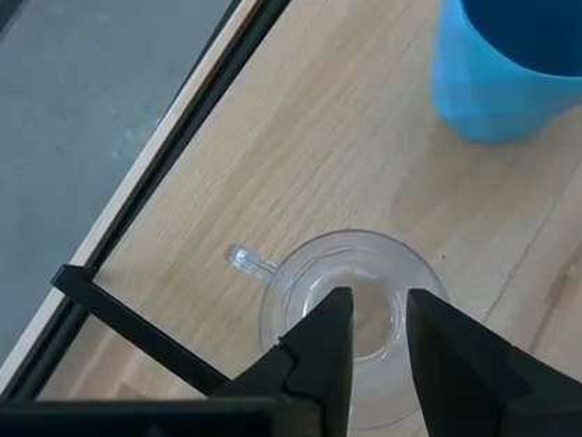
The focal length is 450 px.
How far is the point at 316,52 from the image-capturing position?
272 millimetres

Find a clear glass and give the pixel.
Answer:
[374, 355]

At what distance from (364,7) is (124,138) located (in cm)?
106.6

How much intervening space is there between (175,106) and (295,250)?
8.89 inches

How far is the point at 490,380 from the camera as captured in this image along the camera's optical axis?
0.06 metres

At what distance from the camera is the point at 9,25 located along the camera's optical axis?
1340mm

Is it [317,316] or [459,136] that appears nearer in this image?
[317,316]

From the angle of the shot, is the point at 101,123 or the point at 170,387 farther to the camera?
the point at 101,123

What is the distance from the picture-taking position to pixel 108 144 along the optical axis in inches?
48.43

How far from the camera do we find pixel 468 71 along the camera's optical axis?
184 millimetres

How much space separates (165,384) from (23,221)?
3.374 feet

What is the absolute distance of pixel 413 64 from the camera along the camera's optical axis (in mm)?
265

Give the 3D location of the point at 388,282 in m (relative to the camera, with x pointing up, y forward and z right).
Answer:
(-0.035, 0.244, 0.054)

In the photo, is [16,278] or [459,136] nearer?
[459,136]

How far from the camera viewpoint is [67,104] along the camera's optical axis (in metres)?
1.27

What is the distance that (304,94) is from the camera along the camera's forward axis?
0.27 meters

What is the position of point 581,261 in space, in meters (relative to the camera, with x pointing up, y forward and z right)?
(-0.038, 0.371, 0.256)

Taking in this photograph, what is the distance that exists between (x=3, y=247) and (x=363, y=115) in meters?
1.23
